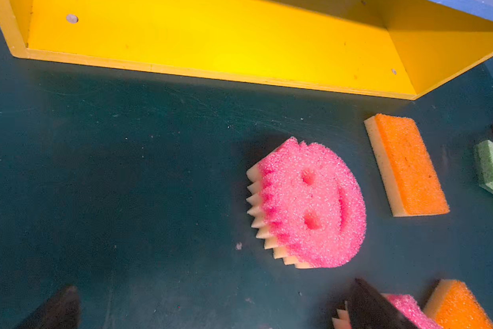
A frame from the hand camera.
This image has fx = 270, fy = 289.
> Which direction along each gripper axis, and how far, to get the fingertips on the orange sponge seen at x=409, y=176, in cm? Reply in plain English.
Go 22.9 centimeters to the right, 8.4 centimeters down and 19.0 centimeters forward.
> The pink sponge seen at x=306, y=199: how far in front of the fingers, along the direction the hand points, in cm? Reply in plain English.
I'd say 11.4 centimeters.
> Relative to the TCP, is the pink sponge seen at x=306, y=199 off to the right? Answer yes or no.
yes
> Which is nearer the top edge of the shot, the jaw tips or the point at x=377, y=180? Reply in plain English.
The point at x=377, y=180 is closer to the top edge than the jaw tips.
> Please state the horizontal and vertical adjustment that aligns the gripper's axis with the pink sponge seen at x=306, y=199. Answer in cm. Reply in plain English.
In the gripper's frame, pointing the fingers straight at the pink sponge seen at x=306, y=199 calls for a shift of 8.0 centimeters to the right and 5.3 centimeters down.
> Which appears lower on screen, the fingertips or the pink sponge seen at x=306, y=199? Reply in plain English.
In the image, the fingertips appear lower than the pink sponge seen at x=306, y=199.
